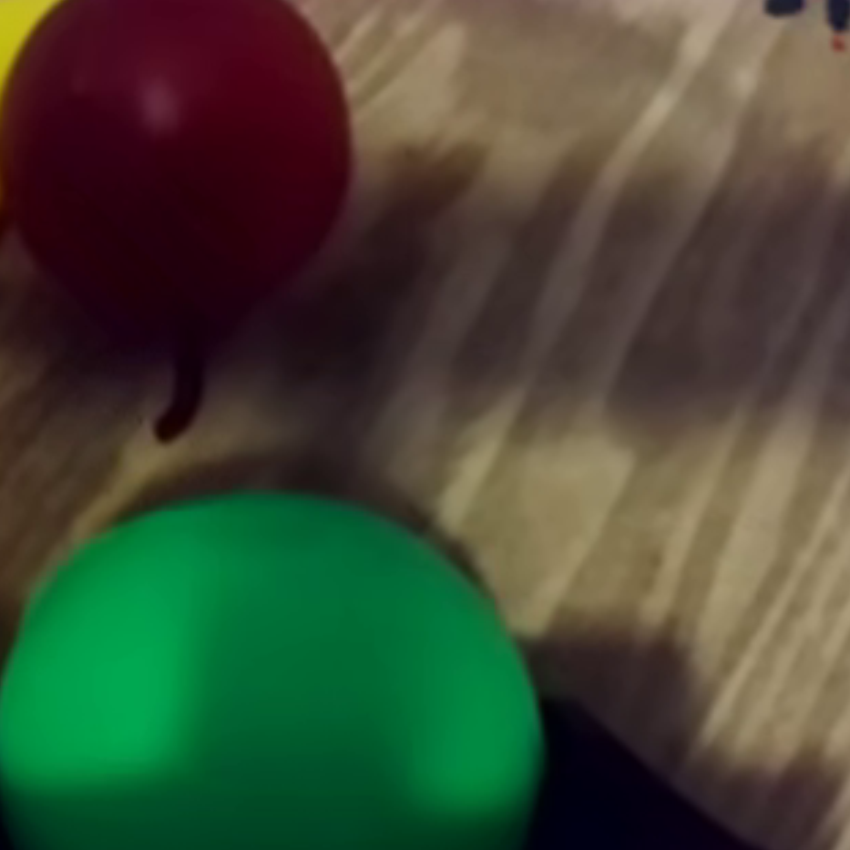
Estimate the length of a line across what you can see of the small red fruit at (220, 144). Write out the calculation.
Real size ≈ 4.6 cm
Endpoints: (44, 270), (334, 64)
Size in pixels = √((334 − 44)² + (270 − 64)²) = 356 px
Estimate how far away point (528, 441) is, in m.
0.151
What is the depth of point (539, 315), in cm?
15.2
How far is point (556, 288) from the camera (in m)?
0.151
